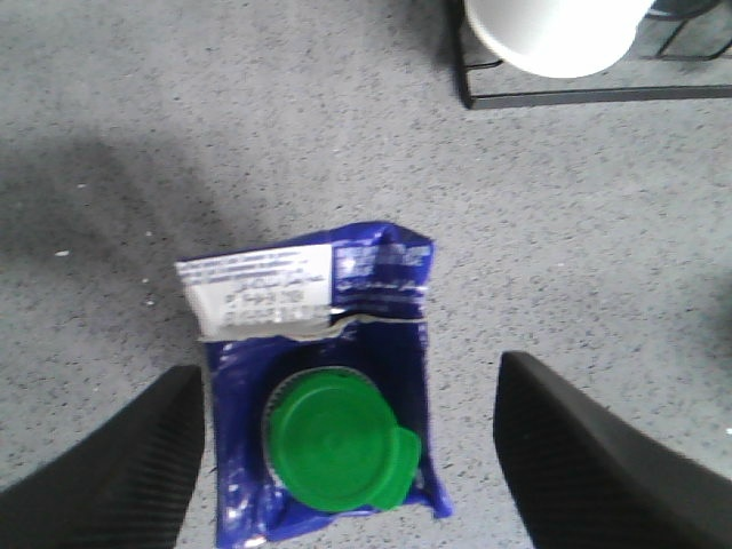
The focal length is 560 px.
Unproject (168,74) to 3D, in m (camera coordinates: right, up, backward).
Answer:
(-0.135, 0.119, -0.384)

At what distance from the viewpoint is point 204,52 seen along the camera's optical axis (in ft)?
1.286

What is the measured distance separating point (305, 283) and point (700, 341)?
1.045ft

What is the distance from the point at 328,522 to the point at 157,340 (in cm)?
21.5

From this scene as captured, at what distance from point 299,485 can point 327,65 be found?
320 mm

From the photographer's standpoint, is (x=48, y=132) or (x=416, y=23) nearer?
(x=48, y=132)

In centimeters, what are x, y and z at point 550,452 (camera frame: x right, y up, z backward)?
(2.9, -3.2, -8.9)

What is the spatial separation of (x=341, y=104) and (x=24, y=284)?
0.750ft

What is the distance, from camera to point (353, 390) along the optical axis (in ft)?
0.480

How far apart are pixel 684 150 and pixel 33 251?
43.9cm

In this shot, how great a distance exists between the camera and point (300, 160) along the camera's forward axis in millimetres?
376

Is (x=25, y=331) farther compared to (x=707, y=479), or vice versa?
(x=25, y=331)

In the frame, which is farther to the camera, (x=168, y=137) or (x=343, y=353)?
(x=168, y=137)

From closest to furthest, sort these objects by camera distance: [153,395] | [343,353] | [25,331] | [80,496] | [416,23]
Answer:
1. [80,496]
2. [153,395]
3. [343,353]
4. [25,331]
5. [416,23]

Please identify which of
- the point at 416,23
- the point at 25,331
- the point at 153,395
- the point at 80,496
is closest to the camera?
the point at 80,496

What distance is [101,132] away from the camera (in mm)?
368

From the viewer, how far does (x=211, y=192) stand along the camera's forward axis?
0.364 meters

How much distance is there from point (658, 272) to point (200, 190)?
30.6 centimetres

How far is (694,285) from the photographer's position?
0.376 m

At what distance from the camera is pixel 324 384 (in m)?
0.146

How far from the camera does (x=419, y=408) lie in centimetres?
14.8

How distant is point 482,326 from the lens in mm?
355

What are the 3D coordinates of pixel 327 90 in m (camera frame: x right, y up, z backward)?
(-0.027, 0.111, -0.392)
